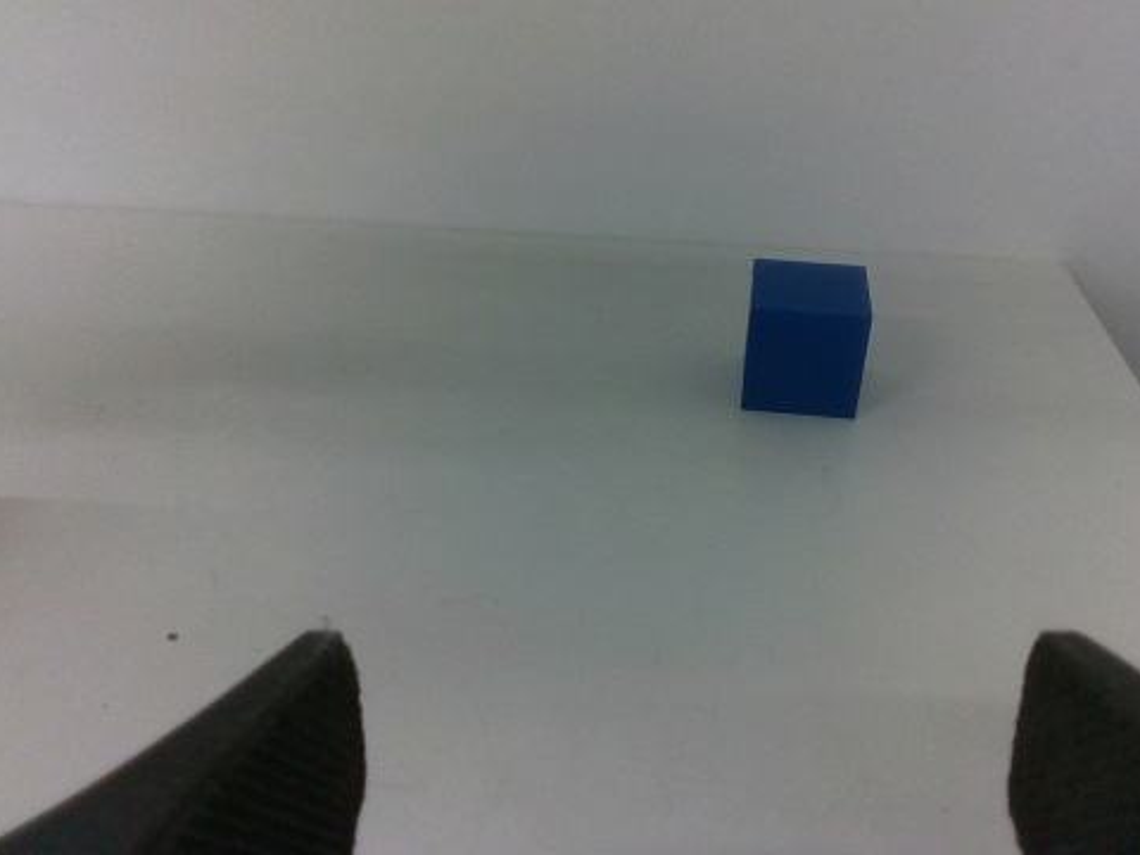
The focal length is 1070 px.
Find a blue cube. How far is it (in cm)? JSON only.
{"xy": [808, 305], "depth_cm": 44.4}
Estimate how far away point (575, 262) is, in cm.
61.0
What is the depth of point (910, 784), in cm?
31.0
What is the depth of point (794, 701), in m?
0.34
